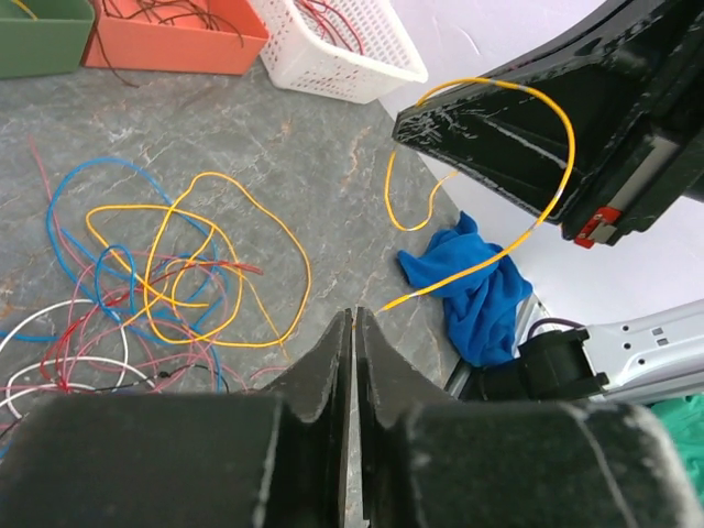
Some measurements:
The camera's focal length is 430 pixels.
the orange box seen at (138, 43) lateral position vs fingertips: left 19.8 centimetres
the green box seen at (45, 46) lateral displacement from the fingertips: left 23.8 centimetres
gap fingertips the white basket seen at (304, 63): 45.0 centimetres
